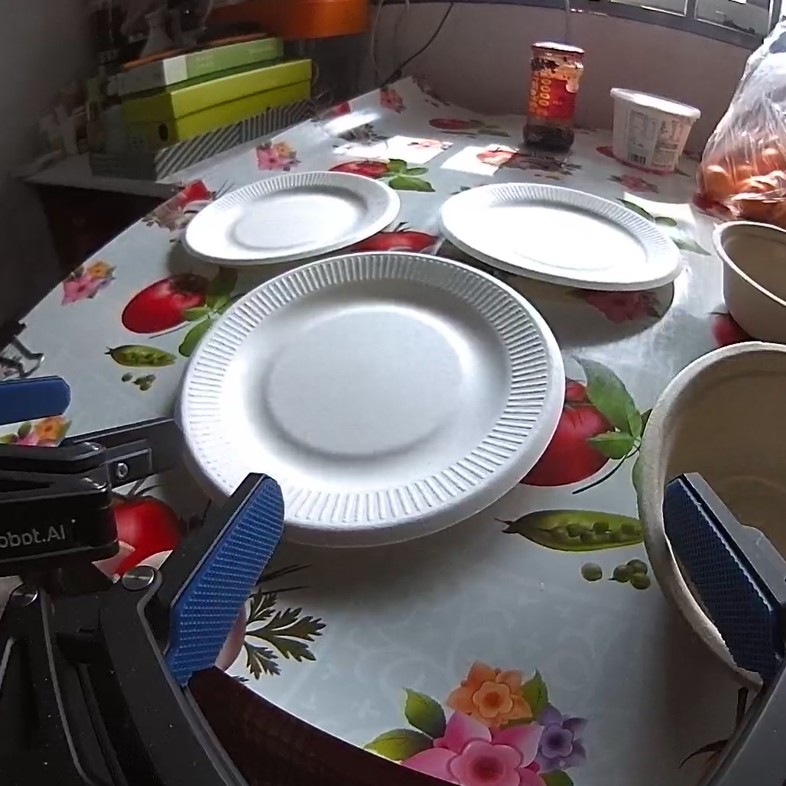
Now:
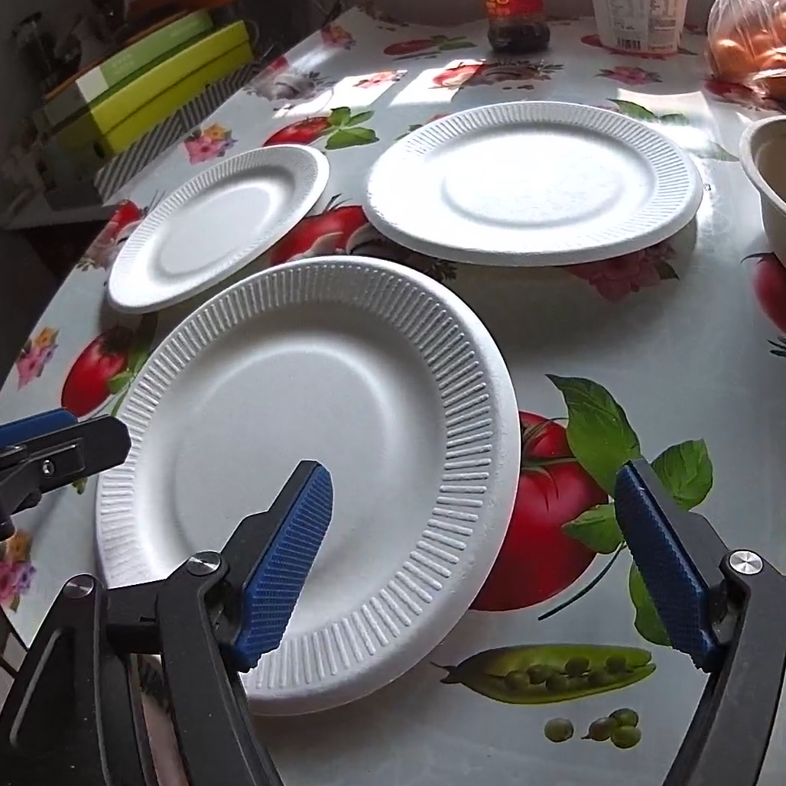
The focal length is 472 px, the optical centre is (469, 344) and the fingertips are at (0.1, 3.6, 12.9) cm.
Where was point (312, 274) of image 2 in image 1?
[405, 262]
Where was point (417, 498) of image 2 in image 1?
[487, 409]
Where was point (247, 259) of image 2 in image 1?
[328, 248]
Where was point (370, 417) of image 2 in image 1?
[449, 359]
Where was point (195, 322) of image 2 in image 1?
[289, 278]
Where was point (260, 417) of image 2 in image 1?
[353, 349]
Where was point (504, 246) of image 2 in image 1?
[549, 271]
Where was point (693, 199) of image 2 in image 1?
[675, 269]
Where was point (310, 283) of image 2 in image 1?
[404, 267]
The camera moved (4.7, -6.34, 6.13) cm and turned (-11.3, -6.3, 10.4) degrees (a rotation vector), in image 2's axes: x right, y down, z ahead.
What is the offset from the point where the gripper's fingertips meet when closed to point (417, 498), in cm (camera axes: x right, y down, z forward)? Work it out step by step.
Same point in image 1: (487, 409)
Lens distortion: small
Without the rotation = (487, 409) rotated by (11.3, 6.3, -10.4) degrees = (542, 307)
Disparity in y = 307 - 498 = -191 px
Pixels from centre = 307 - 344 = -37 px
Depth = (focal length × move down - pixels from centre × move ahead) / disparity = (472 × (-6.34) - (-37) × 6.13) / (-191) = (-2992.48 - (-226.81)) / (-191) = -2765.67 / (-191) = 14.5 cm
Right of the camera ≈ -1.7 cm
Down from the camera ≈ 5.0 cm
Offset = (right, down, depth) - fingertips = (-1.7, 5.0, 14.5) - (0.1, 3.6, 12.9) = (-1.8, 1.4, 1.6) cm
Is that point where the fingertips would close? maybe
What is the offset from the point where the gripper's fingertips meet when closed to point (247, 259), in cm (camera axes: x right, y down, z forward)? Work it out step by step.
Same point in image 1: (328, 248)
Lens distortion: too large to triangulate
Estimated depth ≈ 22.8 cm
Right of the camera ≈ -11.8 cm
Down from the camera ≈ -4.5 cm
Offset = (right, down, depth) - fingertips = (-11.8, -4.5, 22.8) - (0.1, 3.6, 12.9) = (-11.9, -8.1, 9.9) cm
Is that point where the fingertips would close? no
